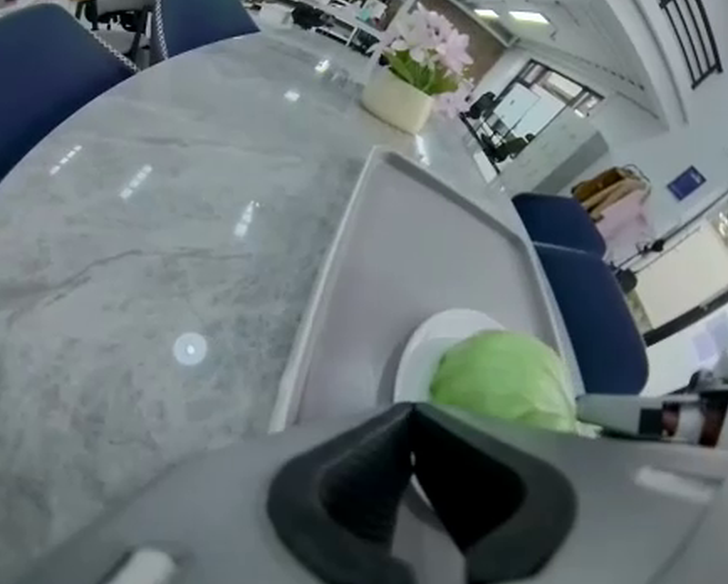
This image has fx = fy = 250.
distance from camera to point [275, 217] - 19.6 cm.
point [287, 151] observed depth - 24.3 cm.
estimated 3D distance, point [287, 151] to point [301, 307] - 17.7 cm.
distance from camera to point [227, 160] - 20.3 cm.
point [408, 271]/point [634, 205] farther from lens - Point [634, 205].
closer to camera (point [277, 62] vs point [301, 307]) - Point [301, 307].
